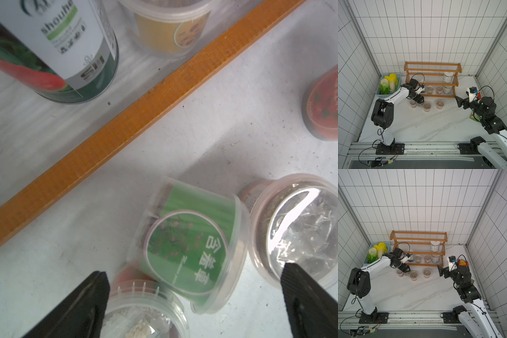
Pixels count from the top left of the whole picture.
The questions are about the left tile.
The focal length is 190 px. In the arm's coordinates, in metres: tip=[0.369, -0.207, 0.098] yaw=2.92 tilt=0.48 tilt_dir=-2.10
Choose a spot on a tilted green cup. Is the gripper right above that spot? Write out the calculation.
Tilted green cup: at (185, 243)
Spot straight below the gripper: (177, 260)
Gap right in the picture ≈ 0.005 m
Gap up in the picture ≈ 0.009 m
Picture right, in the arm's axes = (cos(yaw), sin(yaw)) = (cos(2.92), sin(2.92)) = (-0.976, 0.220)
Picture up, in the arm's axes = (-sin(yaw), cos(yaw)) = (-0.220, -0.976)
Move = gap right × picture right + gap up × picture up = 0.005 × (-0.976, 0.220) + 0.009 × (-0.220, -0.976) = (-0.007, -0.008) m
Target = tip + move = (0.369, -0.207) + (-0.007, -0.008) = (0.362, -0.215) m
Distance to move = √((-0.007)² + (-0.008)²) = 0.011 m
Lined up (within 0.02 m)? 0.011 < 0.02, so yes
